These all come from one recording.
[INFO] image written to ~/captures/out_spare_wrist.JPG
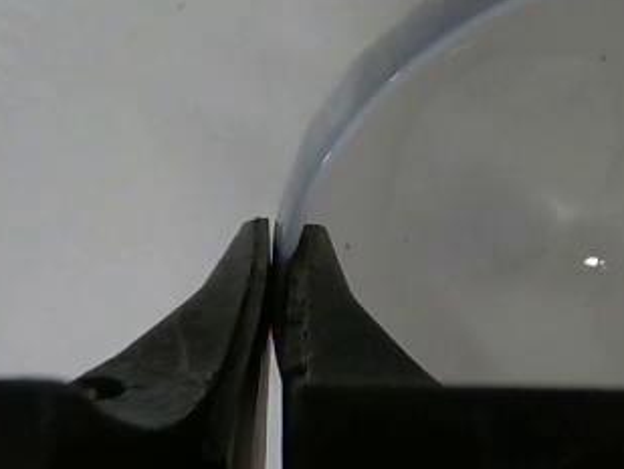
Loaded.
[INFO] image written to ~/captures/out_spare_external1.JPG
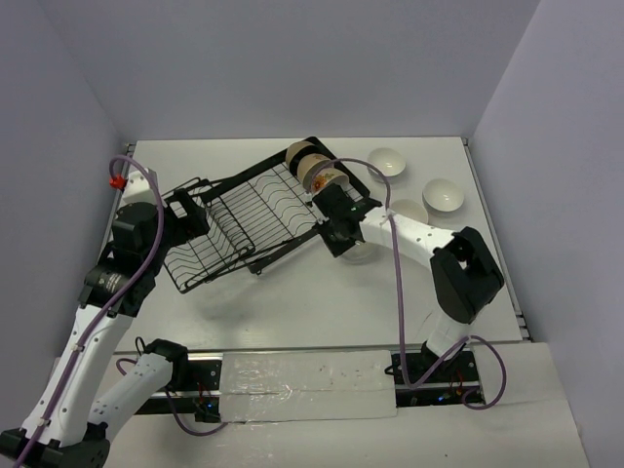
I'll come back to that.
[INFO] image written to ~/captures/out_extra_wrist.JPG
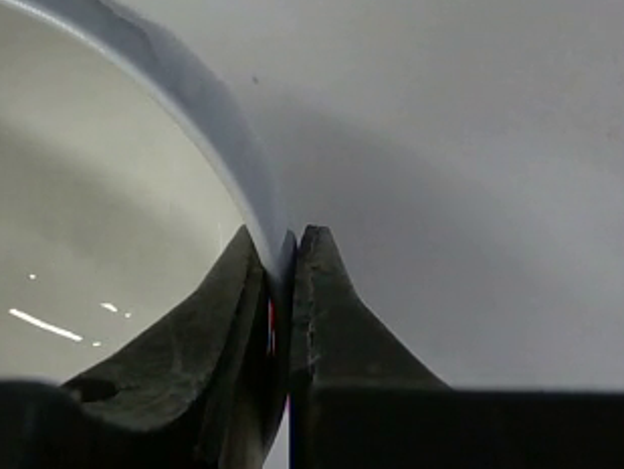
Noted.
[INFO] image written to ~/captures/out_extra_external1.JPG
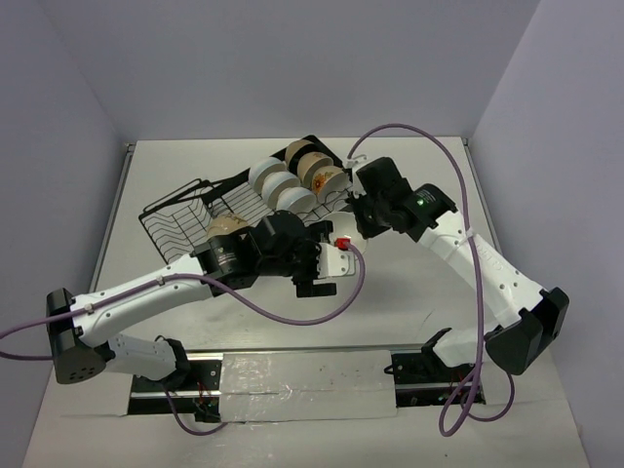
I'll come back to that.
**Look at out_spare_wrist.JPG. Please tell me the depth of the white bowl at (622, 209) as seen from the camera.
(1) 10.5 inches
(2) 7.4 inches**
2

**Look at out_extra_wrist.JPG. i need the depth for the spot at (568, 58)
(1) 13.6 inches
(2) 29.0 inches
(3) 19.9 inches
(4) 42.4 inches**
1

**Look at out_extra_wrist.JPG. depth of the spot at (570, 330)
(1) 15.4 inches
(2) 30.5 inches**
1

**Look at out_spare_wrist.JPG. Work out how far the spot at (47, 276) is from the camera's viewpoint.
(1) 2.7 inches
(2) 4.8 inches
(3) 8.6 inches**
3

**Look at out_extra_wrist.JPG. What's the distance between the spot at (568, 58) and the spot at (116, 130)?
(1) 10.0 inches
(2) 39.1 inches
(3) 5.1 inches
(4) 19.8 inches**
1

